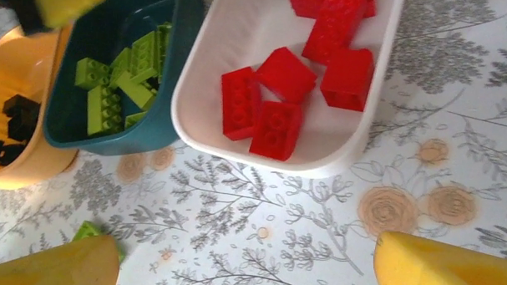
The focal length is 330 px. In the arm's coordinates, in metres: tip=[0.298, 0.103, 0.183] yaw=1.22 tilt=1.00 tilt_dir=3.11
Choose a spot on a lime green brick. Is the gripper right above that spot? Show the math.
Lime green brick: pixel (86, 230)
Spot straight below the gripper: (349, 276)
Gap right in the picture ≈ -0.257 m
Gap up in the picture ≈ 0.053 m
Picture right, in the arm's axes = (cos(yaw), sin(yaw)) = (cos(1.22), sin(1.22)) = (0.344, 0.939)
Picture up, in the arm's axes = (-sin(yaw), cos(yaw)) = (-0.939, 0.344)
Move = gap right × picture right + gap up × picture up = -0.257 × (0.344, 0.939) + 0.053 × (-0.939, 0.344) = (-0.138, -0.223) m
New position = tip + move = (0.298, 0.103) + (-0.138, -0.223) = (0.160, -0.120) m
Distance to move = √((-0.138)² + (-0.223)²) = 0.262 m
Lined up (within 0.02 m)? 0.262 ≥ 0.02, so no
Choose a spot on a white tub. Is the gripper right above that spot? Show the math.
White tub: pixel (251, 21)
Spot straight below the gripper: (349, 276)
Gap right in the picture ≈ -0.057 m
Gap up in the picture ≈ 0.250 m
Picture right, in the arm's axes = (cos(yaw), sin(yaw)) = (cos(1.22), sin(1.22)) = (0.344, 0.939)
Picture up, in the arm's axes = (-sin(yaw), cos(yaw)) = (-0.939, 0.344)
Move = gap right × picture right + gap up × picture up = -0.057 × (0.344, 0.939) + 0.250 × (-0.939, 0.344) = (-0.254, 0.032) m
New position = tip + move = (0.298, 0.103) + (-0.254, 0.032) = (0.044, 0.135) m
Distance to move = √((-0.254)² + 0.032²) = 0.256 m
Lined up (within 0.02 m)? 0.256 ≥ 0.02, so no
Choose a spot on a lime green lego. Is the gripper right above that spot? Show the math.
Lime green lego: pixel (92, 72)
Spot straight below the gripper: (349, 276)
Gap right in the picture ≈ -0.253 m
Gap up in the picture ≈ 0.229 m
Picture right, in the arm's axes = (cos(yaw), sin(yaw)) = (cos(1.22), sin(1.22)) = (0.344, 0.939)
Picture up, in the arm's axes = (-sin(yaw), cos(yaw)) = (-0.939, 0.344)
Move = gap right × picture right + gap up × picture up = -0.253 × (0.344, 0.939) + 0.229 × (-0.939, 0.344) = (-0.302, -0.159) m
New position = tip + move = (0.298, 0.103) + (-0.302, -0.159) = (-0.004, -0.056) m
Distance to move = √((-0.302)² + (-0.159)²) = 0.341 m
Lined up (within 0.02 m)? 0.341 ≥ 0.02, so no
